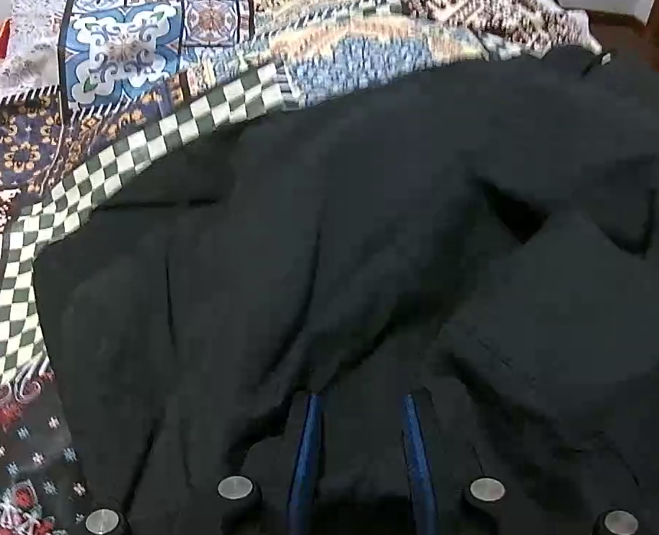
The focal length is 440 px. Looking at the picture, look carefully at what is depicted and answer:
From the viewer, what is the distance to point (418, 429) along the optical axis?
9.1 cm

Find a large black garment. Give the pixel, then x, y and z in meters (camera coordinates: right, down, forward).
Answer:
(435, 234), at (0.037, -0.012, 0.154)

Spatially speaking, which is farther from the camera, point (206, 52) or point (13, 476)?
point (206, 52)

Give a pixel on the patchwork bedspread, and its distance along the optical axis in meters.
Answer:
[189, 11], 0.414 meters

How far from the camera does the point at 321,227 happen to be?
0.159 meters

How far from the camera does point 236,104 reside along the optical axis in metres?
0.312

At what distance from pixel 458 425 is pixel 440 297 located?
0.066 meters

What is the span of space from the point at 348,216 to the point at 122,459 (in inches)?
5.32

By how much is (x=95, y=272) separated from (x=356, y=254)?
0.503 feet

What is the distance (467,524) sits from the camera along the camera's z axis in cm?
6.5

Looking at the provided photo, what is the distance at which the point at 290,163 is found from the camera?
0.178 metres

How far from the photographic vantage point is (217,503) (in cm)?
6.9

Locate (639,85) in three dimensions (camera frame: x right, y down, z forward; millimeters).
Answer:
(243, -151, 268)

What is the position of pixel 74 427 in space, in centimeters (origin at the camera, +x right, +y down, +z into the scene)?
(-12.0, 7.2, 17.2)

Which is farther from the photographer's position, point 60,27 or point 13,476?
point 60,27

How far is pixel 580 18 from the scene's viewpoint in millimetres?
447

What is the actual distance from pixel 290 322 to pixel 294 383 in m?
0.020

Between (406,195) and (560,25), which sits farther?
(560,25)

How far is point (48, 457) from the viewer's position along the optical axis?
0.180 meters
